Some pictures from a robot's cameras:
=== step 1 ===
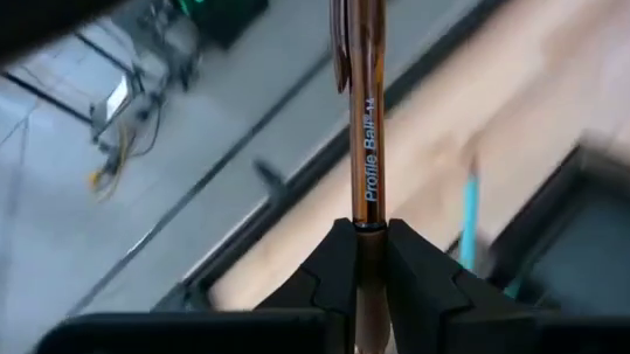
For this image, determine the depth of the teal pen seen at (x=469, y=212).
31.6 cm

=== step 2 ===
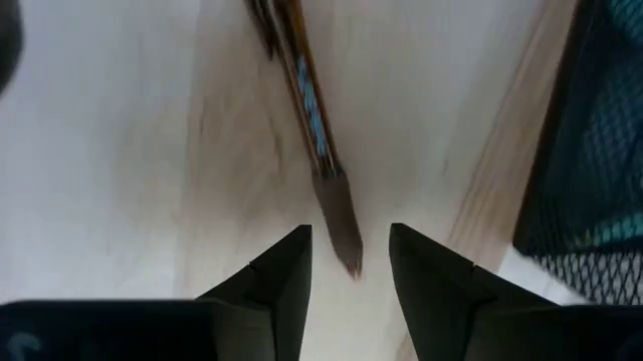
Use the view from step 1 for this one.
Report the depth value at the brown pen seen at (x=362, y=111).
9.6 cm

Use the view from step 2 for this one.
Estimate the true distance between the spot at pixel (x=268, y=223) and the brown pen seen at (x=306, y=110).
3.9 cm

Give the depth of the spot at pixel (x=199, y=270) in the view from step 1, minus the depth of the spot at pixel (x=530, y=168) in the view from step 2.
33.5 cm

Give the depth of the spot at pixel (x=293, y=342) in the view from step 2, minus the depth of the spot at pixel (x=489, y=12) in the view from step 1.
-32.3 cm

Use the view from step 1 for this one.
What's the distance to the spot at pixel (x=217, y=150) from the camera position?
219.6 cm

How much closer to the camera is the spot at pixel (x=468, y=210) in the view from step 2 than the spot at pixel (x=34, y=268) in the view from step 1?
271.1 cm

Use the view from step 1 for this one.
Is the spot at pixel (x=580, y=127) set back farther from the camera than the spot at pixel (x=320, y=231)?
no

